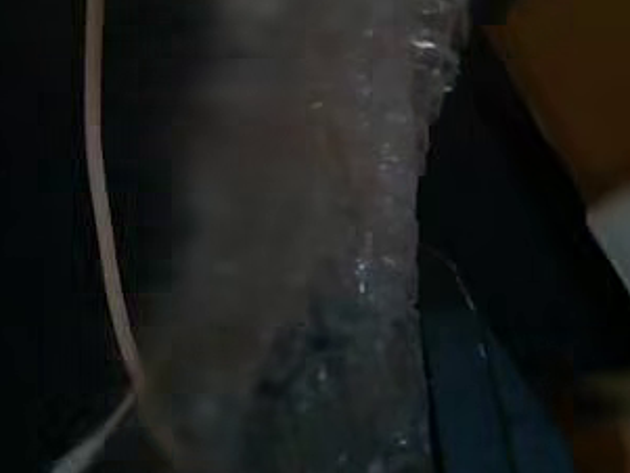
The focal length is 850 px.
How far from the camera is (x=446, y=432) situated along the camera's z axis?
78mm

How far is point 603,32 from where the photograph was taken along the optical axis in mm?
899

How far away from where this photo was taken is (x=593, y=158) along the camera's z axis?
3.032 ft

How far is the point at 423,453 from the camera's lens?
0.083 meters

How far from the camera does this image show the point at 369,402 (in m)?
0.082

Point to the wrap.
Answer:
(348, 139)

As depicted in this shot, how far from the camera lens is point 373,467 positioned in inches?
3.20

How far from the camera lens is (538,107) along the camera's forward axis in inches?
37.99

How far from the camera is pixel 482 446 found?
0.078m
